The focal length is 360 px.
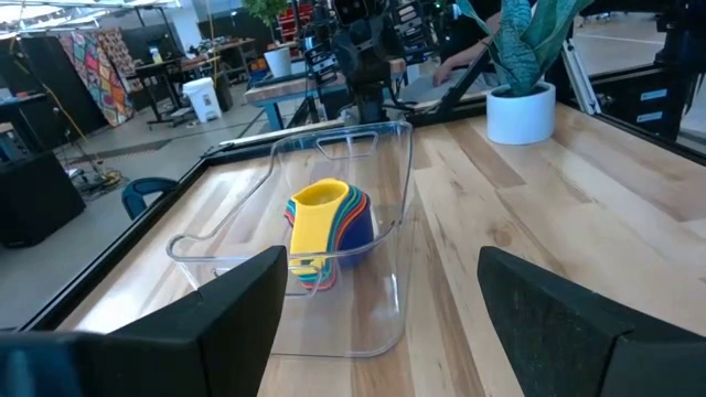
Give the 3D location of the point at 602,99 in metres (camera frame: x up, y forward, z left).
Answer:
(0.206, 0.716, -0.501)

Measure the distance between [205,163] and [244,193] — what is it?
21.6 centimetres

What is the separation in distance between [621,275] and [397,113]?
0.534 metres

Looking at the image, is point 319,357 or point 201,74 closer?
point 319,357

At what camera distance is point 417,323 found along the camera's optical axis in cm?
28.8

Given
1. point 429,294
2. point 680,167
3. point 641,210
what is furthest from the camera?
point 680,167

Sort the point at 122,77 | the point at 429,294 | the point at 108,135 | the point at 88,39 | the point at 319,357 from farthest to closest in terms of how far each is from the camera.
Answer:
the point at 108,135, the point at 122,77, the point at 88,39, the point at 429,294, the point at 319,357

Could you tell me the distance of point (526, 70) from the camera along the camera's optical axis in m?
0.528

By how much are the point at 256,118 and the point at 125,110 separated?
1479 mm

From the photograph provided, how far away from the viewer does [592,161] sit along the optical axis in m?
0.457

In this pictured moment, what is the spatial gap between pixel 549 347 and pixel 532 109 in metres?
0.541

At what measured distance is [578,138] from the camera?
0.526 meters

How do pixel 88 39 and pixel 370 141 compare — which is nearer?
pixel 370 141

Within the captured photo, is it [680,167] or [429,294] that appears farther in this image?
[680,167]

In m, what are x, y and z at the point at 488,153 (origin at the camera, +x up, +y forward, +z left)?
(0.073, 0.545, -0.203)

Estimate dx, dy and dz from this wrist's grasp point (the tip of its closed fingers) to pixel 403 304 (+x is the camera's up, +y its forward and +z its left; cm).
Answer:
(-7.0, 20.0, -3.1)

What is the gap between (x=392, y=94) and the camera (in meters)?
0.744

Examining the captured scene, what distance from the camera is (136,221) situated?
0.543 m

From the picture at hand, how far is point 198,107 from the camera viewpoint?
430.1 centimetres

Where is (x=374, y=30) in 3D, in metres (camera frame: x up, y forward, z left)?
(0.240, 0.499, -0.027)

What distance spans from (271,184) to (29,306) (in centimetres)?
226.1

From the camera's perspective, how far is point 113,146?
13.488ft

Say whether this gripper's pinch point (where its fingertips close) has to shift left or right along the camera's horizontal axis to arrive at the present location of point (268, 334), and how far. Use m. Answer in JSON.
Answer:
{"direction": "left", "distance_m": 0.032}

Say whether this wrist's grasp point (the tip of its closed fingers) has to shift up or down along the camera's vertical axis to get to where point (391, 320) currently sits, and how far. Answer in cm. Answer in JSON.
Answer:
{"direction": "down", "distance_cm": 8.0}

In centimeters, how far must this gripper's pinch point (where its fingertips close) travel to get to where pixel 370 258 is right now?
26.9

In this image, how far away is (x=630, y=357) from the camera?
5.6 cm

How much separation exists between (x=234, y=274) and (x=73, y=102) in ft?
15.572
